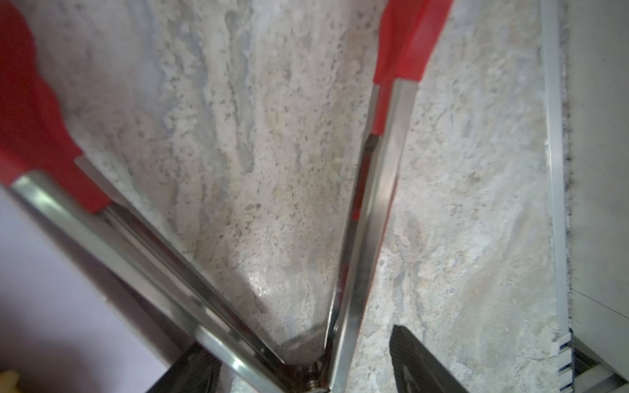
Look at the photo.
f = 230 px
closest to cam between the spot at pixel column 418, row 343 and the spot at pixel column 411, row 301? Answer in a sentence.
It looks like the spot at pixel column 418, row 343 is nearer.
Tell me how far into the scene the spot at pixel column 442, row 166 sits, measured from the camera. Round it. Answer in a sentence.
The spot at pixel column 442, row 166 sits about 4 inches away.
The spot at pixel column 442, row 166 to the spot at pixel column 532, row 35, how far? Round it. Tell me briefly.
Approximately 2 inches.
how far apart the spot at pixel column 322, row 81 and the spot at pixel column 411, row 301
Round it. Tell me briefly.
Straight line: 4 inches.
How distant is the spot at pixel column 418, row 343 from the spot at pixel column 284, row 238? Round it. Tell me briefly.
Somewhere around 2 inches.
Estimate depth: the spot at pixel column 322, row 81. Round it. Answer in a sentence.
The depth is 3 inches.
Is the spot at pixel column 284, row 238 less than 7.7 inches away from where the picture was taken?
yes
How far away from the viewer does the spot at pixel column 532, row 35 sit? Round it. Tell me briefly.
4 inches from the camera.
